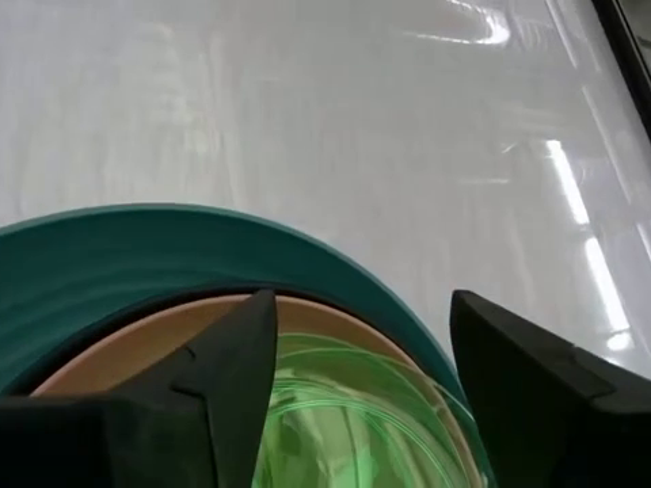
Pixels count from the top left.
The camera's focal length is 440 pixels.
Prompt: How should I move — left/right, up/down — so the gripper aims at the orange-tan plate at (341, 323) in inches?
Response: 0.2 inches to the left, 1.5 inches down

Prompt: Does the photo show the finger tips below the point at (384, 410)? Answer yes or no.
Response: No

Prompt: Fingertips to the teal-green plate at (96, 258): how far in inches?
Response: Around 4.1 inches

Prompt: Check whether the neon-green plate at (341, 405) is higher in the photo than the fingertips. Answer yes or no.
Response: No

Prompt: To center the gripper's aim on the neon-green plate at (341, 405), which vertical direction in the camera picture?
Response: Down

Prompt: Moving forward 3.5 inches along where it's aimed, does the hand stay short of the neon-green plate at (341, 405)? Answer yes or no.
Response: No

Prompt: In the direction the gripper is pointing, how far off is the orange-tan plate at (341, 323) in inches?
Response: Around 2.5 inches

